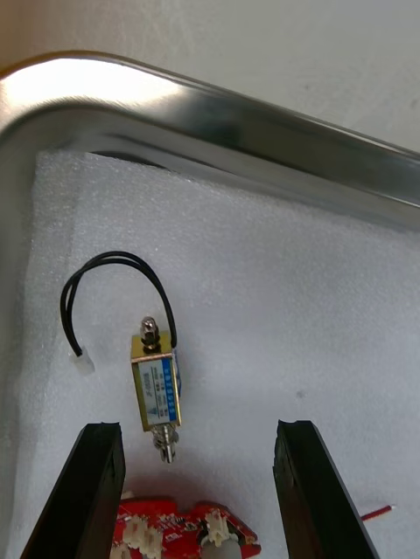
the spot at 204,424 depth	13.6 cm.
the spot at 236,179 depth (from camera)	10.2 cm.
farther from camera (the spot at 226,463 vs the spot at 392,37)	The spot at 226,463.
